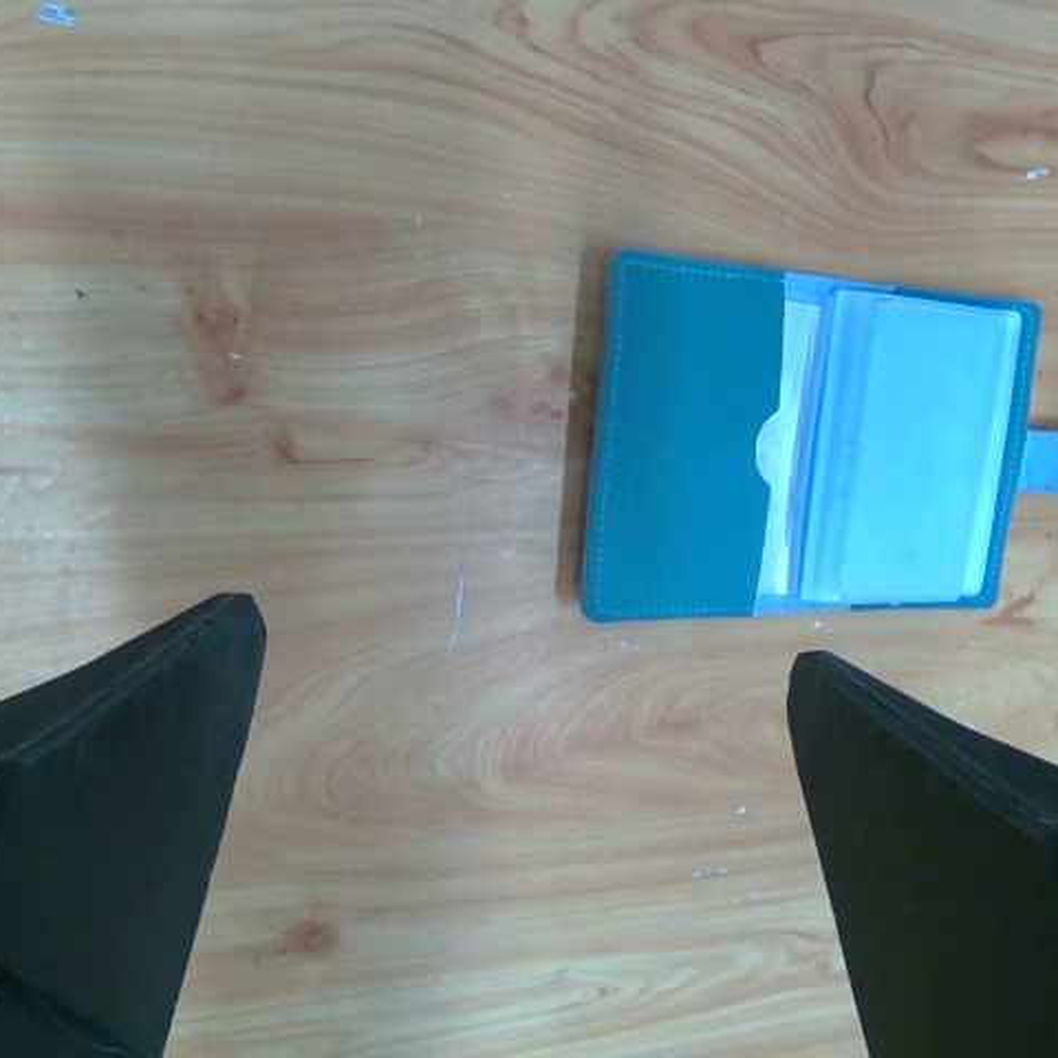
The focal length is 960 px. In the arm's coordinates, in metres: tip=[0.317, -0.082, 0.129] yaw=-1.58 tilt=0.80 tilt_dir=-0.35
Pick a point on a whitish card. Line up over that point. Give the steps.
Whitish card: pixel (774, 452)
Where the gripper would land: (374, 549)
Gap right in the picture ~ 0.120 m
Gap up in the picture ~ 0.027 m
Picture right, in the arm's axes = (cos(yaw), sin(yaw)) = (cos(-1.58), sin(-1.58)) = (-0.009, -1.000)
Picture up, in the arm's axes = (-sin(yaw), cos(yaw)) = (1.000, -0.009)
Move = gap right * picture right + gap up * picture up = 0.120 * (-0.009, -1.000) + 0.027 * (1.000, -0.009) = (0.026, -0.120) m
New position = tip + move = (0.317, -0.082) + (0.026, -0.120) = (0.343, -0.202) m
Length of the move = sqrt(0.026**2 + (-0.120)**2) = 0.123 m
Lined up before moving (within 0.02 m)? 0.123 >= 0.02, so no
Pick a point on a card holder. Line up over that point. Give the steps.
Card holder: pixel (688, 430)
Where the gripper would land: (374, 549)
Gap right in the picture ~ 0.088 m
Gap up in the picture ~ 0.033 m
Picture right, in the arm's axes = (cos(yaw), sin(yaw)) = (cos(-1.58), sin(-1.58)) = (-0.009, -1.000)
Picture up, in the arm's axes = (-sin(yaw), cos(yaw)) = (1.000, -0.009)
Move = gap right * picture right + gap up * picture up = 0.088 * (-0.009, -1.000) + 0.033 * (1.000, -0.009) = (0.032, -0.088) m
New position = tip + move = (0.317, -0.082) + (0.032, -0.088) = (0.349, -0.170) m
Length of the move = sqrt(0.032**2 + (-0.088)**2) = 0.094 m
Lined up before moving (within 0.02 m)? 0.094 >= 0.02, so no
